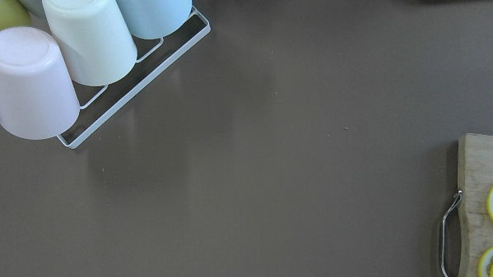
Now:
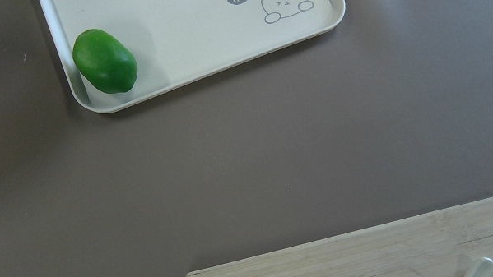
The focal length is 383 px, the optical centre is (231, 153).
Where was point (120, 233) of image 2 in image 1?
[409, 89]
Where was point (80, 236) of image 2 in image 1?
[377, 82]
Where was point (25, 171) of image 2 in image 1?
[343, 22]
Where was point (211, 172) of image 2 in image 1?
out of view
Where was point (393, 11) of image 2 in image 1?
out of view
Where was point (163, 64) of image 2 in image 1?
out of view
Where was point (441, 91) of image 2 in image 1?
out of view
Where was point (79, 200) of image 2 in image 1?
[381, 56]
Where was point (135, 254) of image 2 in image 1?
[418, 108]
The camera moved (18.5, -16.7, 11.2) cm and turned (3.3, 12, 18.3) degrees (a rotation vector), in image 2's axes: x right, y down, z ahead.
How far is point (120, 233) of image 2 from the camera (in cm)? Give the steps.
Match in image 1: (409, 89)
Lens distortion: small
With the camera's turn undone = (409, 89) rotated by (-3.3, -12, -18.3) degrees = (296, 78)
Disparity in x = 296 - 120 = 176 px
Pixels from centre = 296 - 231 = 65 px
Depth = (focal length * move right - pixels from centre * move ahead) / disparity = (383 * 18.5 - 65 * 11.2) / 176 = (7085.5 - 728) / 176 = 6357.5 / 176 = 36.1 cm
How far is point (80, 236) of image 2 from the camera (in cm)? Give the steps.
Match in image 1: (377, 82)
Lens distortion: small
With the camera's turn undone = (377, 82) rotated by (-3.3, -12, -18.3) degrees = (267, 80)
Disparity in x = 267 - 80 = 187 px
Pixels from centre = 267 - 231 = 36 px
Depth = (focal length * move right - pixels from centre * move ahead) / disparity = (383 * 18.5 - 36 * 11.2) / 187 = (7085.5 - 403.2) / 187 = 6682.3 / 187 = 35.7 cm
